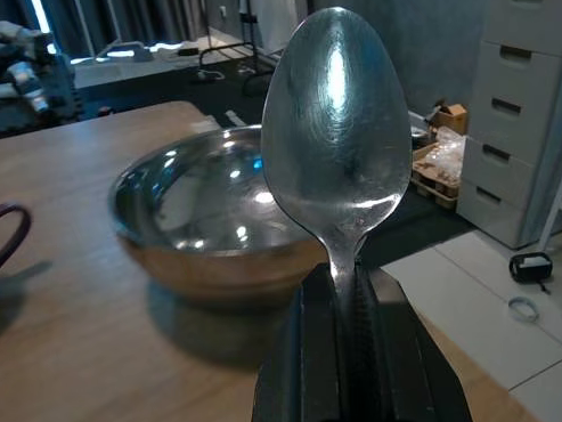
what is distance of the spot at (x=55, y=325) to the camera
Looks like 11.4 inches.
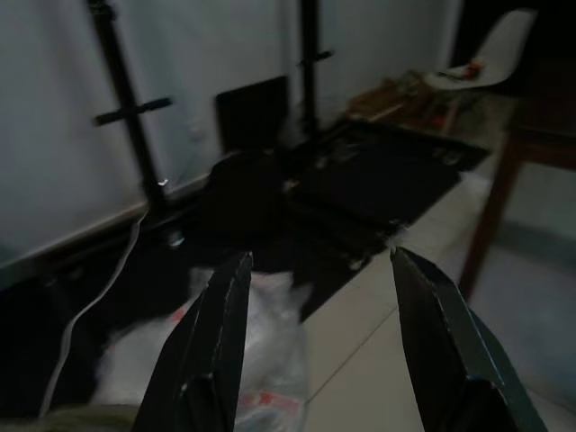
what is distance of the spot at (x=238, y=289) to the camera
Looks like 3.7 inches.
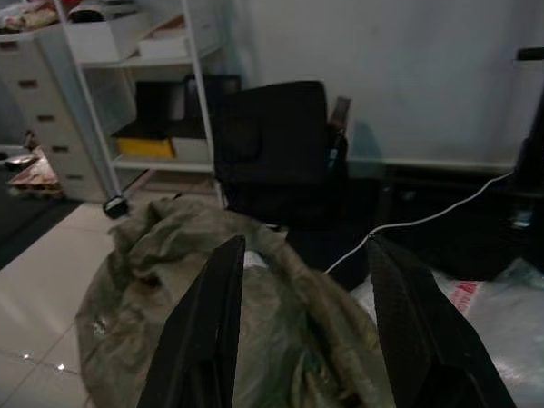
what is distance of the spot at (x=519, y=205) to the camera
Looks like 45.2 inches.
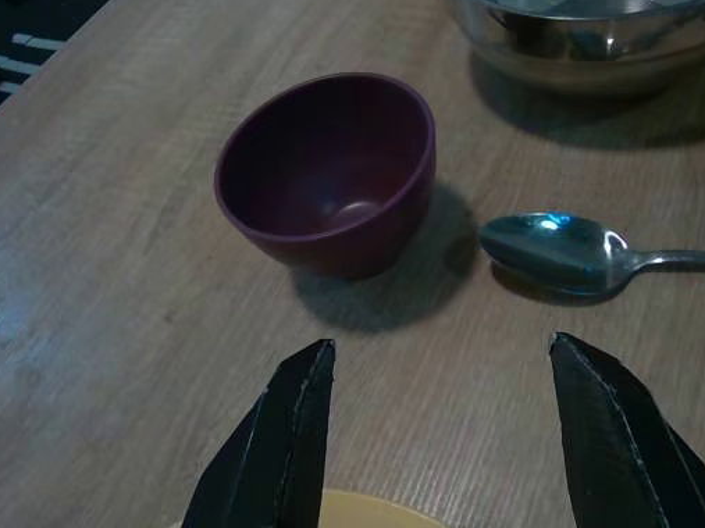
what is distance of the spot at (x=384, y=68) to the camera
Looks like 15.0 inches.
